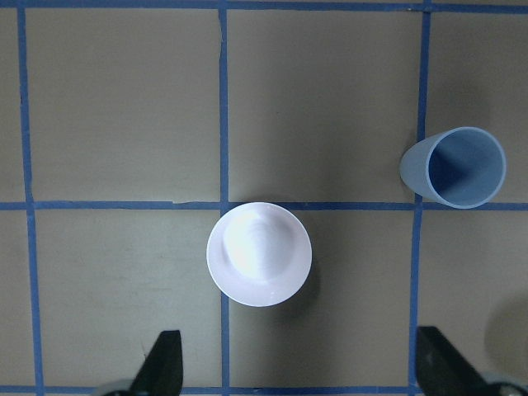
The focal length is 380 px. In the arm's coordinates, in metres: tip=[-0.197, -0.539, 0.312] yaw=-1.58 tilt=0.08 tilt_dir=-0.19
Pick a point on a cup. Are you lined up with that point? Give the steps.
Cup: pixel (455, 168)
Where the gripper would land: (274, 237)
Offset right in the image: about 0.209 m
Offset up in the image: about 0.079 m
Image right, in the arm's axes = (cos(yaw), sin(yaw)) = (cos(-1.58), sin(-1.58)) = (-0.009, -1.000)
Image up, in the arm's axes = (-sin(yaw), cos(yaw)) = (1.000, -0.009)
Move = offset right * image right + offset up * image up = 0.209 * (-0.009, -1.000) + 0.079 * (1.000, -0.009) = (0.077, -0.210) m
New position = tip + move = (-0.197, -0.539) + (0.077, -0.210) = (-0.120, -0.749) m
Length of the move = sqrt(0.077^2 + (-0.210)^2) = 0.224 m
Lined up (within 0.02 m)? 0.224 >= 0.02, so no
